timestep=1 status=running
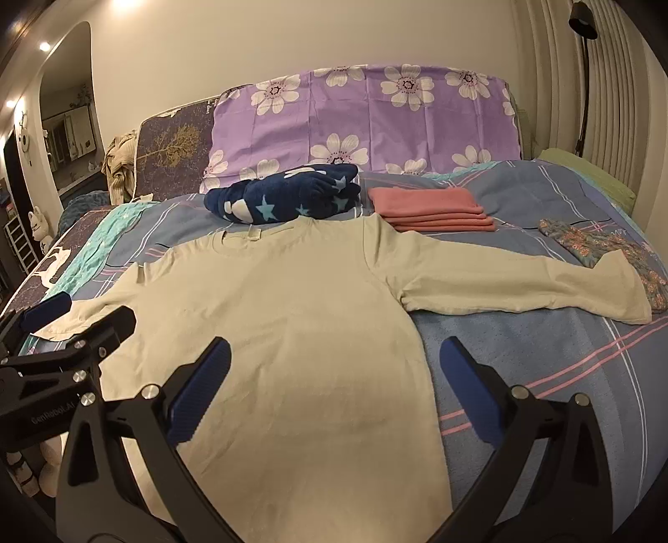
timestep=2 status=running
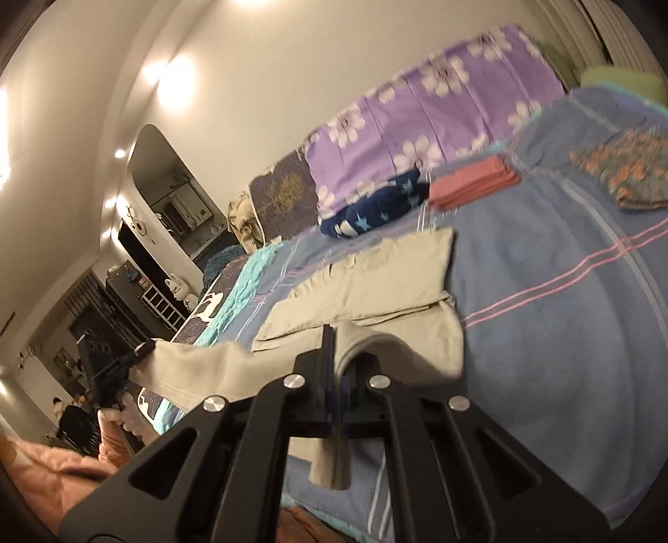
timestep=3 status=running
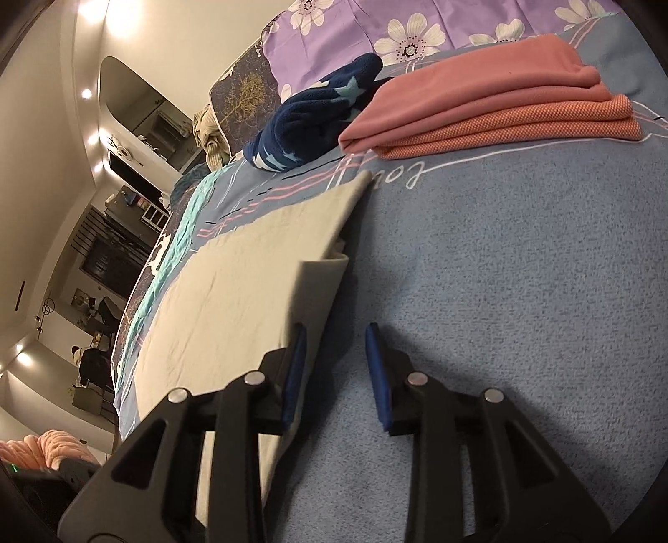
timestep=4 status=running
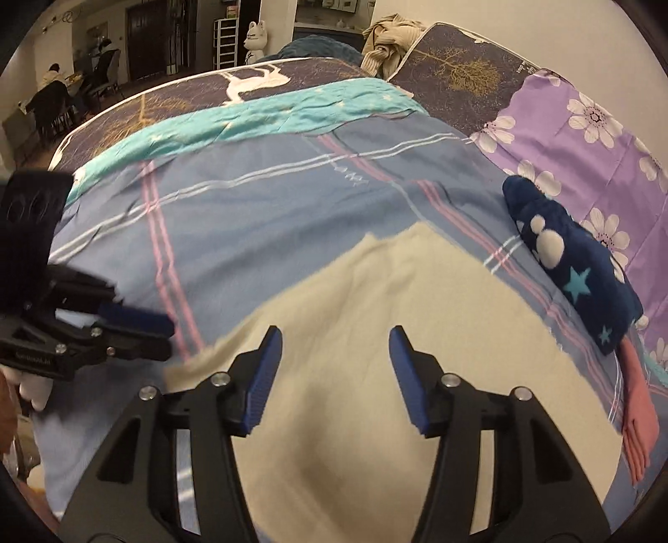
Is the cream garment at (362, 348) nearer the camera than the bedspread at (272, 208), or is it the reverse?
cream garment
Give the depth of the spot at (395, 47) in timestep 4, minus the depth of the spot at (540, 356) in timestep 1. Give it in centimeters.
66.7
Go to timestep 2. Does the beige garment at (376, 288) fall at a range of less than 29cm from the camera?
No
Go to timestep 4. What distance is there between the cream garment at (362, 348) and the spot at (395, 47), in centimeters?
129.4
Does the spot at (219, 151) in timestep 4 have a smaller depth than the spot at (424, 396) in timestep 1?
No
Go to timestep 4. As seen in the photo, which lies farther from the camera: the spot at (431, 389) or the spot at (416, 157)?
spot at (416, 157)
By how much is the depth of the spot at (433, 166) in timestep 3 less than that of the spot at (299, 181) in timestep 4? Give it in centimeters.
19.8
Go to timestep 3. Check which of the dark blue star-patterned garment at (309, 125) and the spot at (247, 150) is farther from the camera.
spot at (247, 150)
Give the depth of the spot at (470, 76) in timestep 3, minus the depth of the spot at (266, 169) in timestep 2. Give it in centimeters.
-147.3
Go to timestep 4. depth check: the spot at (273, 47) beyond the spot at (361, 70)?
Yes
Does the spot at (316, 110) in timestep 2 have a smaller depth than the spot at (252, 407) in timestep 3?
No
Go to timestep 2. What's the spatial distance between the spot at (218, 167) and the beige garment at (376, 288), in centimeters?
190.6
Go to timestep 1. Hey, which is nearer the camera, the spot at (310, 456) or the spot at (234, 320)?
spot at (310, 456)
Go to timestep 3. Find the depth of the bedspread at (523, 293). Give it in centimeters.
7.6
